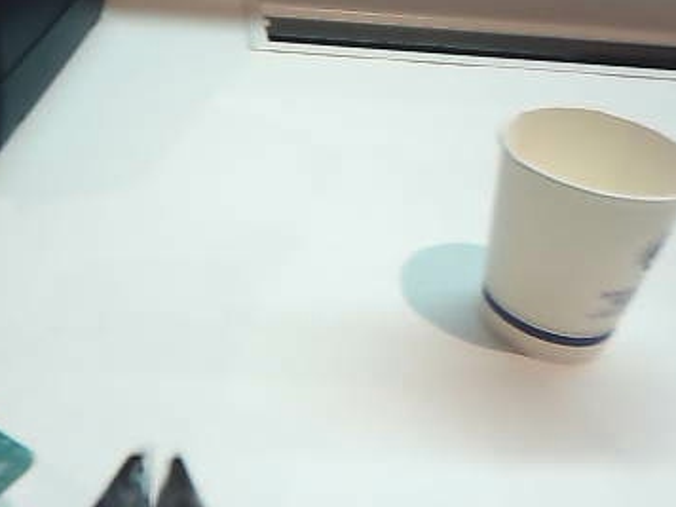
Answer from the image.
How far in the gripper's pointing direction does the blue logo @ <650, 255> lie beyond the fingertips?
19.7 cm more.

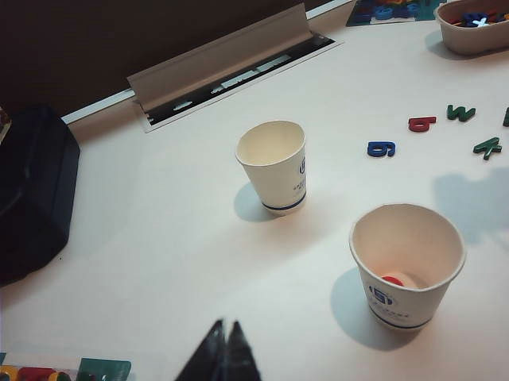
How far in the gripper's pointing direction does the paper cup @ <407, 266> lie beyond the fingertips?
17.3 cm more.

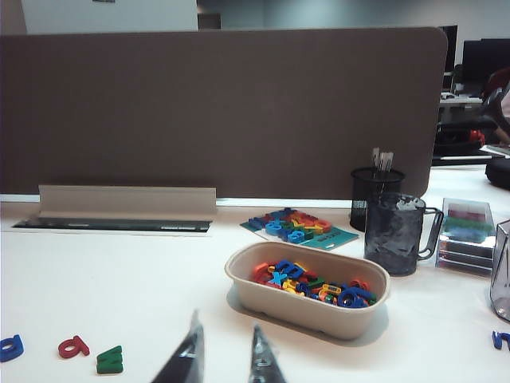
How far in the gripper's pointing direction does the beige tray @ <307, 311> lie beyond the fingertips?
19.6 cm more.

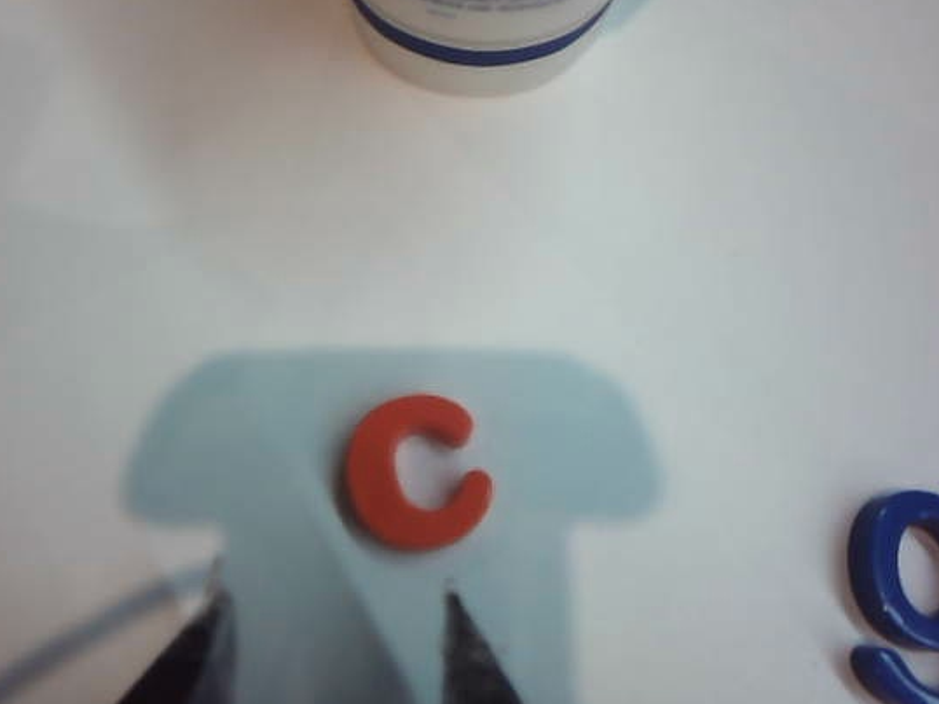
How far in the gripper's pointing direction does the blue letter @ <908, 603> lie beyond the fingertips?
1.6 cm more.

